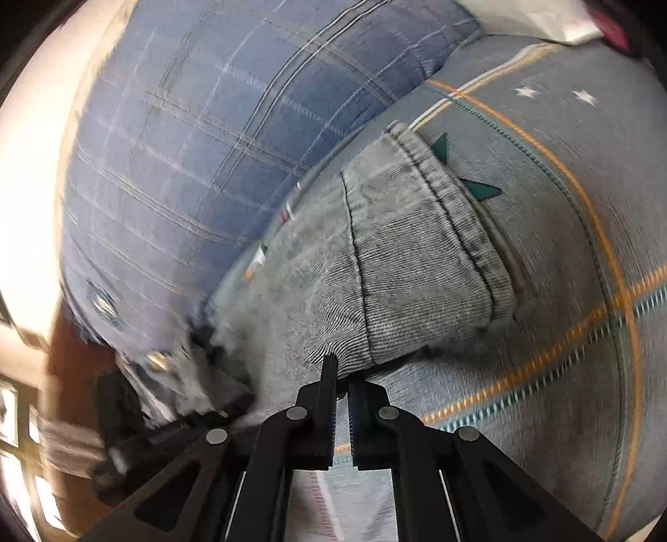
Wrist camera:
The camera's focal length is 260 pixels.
(1) Depth estimate for the point at <471, 366>, please. [centimeters]
Solution: approximately 10.7 cm
(2) The point at <133, 332> is it farther from camera than the point at <376, 87>? (Y/N)
Solution: Y
(3) Find which of the point at <146, 282> and the point at <387, 457> lies farther from the camera.
Solution: the point at <146, 282>
(4) By what amount is the point at <474, 126> deeper than the point at <545, 224>? [centimeters]
Solution: approximately 4.5 cm
(5) What's the spatial distance between the point at <545, 224> and the point at <387, 457>? [centimeters]
Solution: approximately 12.5 cm
